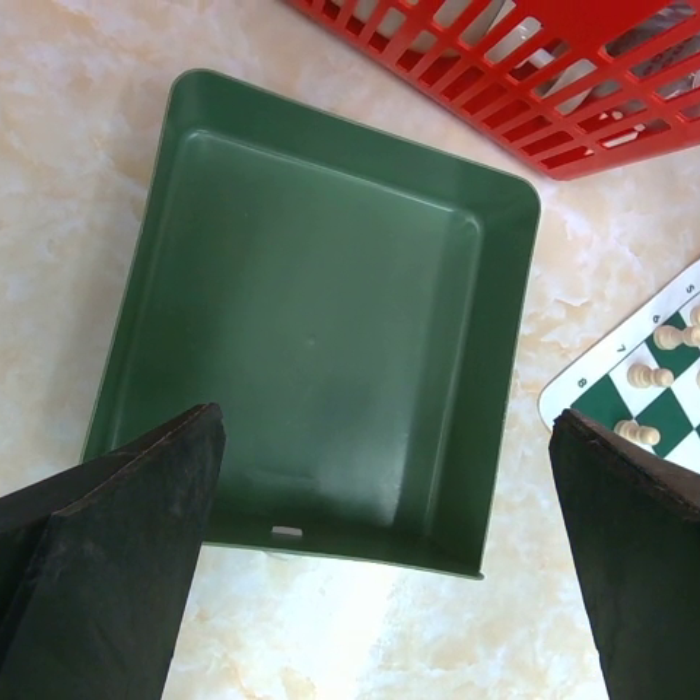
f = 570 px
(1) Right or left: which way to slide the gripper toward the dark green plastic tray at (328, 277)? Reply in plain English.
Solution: Hmm, left.
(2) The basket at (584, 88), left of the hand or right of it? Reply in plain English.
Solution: Right, that's it.
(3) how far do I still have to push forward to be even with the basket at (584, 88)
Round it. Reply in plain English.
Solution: Around 0.17 metres forward.
